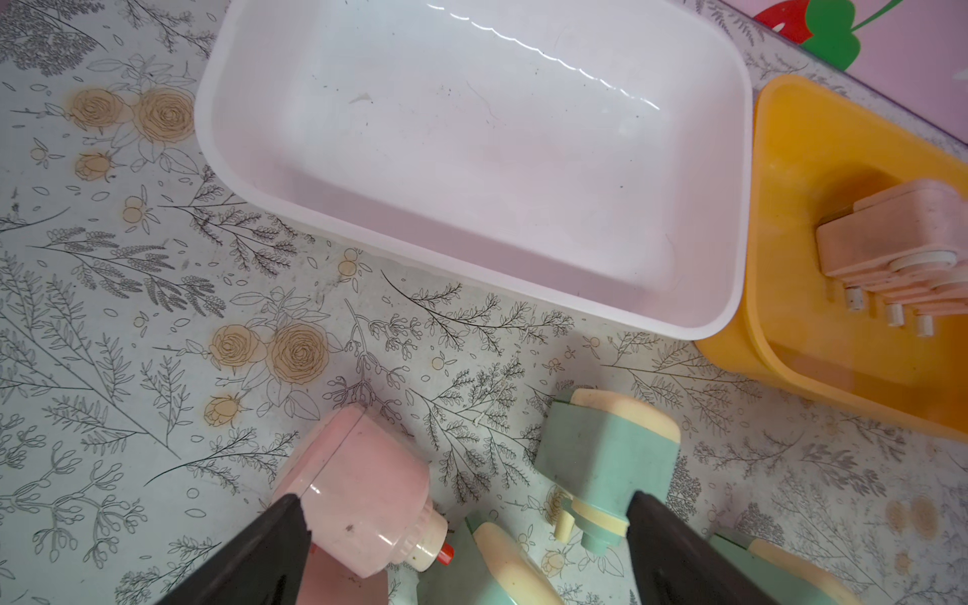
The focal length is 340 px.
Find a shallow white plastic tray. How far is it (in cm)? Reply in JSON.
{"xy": [522, 143], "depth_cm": 29.4}
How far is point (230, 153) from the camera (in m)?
0.19
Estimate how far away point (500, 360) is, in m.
0.26
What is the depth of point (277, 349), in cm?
23.1
